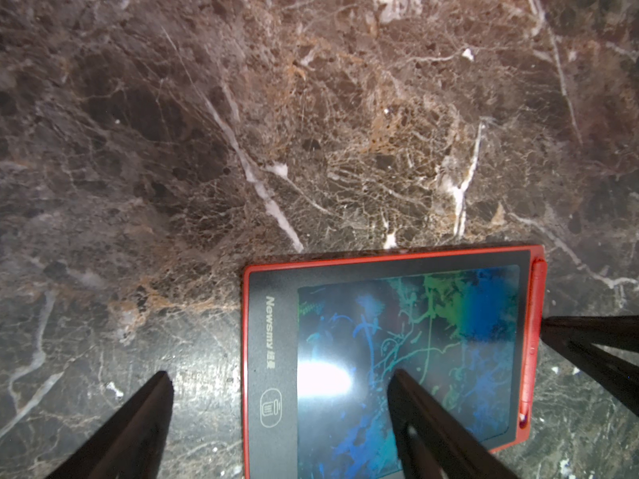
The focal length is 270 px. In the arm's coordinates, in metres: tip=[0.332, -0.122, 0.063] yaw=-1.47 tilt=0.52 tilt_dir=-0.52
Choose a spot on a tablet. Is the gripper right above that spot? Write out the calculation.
Tablet: pixel (437, 315)
Spot straight below the gripper: (253, 336)
Offset right in the picture ≈ 0.118 m
Offset up in the picture ≈ -0.002 m
Picture right, in the arm's axes = (cos(yaw), sin(yaw)) = (cos(-1.47), sin(-1.47)) = (0.101, -0.995)
Picture up, in the arm's axes = (-sin(yaw), cos(yaw)) = (0.995, 0.101)
Move = offset right × picture right + offset up × picture up = 0.118 × (0.101, -0.995) + (-0.002) × (0.995, 0.101) = (0.010, -0.118) m
New position = tip + move = (0.332, -0.122) + (0.010, -0.118) = (0.342, -0.240) m
Distance to move = √(0.010² + (-0.118)²) = 0.118 m
Lined up (within 0.02 m)? 0.118 ≥ 0.02, so no
